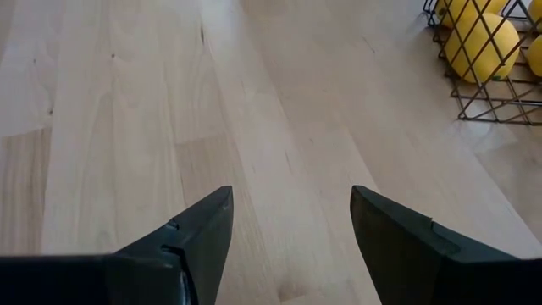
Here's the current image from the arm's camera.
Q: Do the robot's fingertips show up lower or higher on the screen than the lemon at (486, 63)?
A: lower
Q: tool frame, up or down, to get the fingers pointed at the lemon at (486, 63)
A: up
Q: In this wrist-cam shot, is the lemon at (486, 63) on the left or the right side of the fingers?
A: right
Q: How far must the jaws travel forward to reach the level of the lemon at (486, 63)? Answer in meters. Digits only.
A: 0.154
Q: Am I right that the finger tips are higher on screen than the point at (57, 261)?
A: yes
